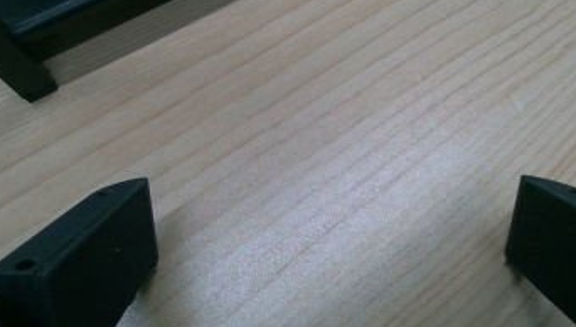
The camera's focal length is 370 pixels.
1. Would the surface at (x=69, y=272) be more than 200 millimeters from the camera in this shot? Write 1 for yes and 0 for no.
0
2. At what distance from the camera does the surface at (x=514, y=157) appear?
134 millimeters.
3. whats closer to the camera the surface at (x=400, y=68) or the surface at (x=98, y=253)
The surface at (x=98, y=253) is in front.
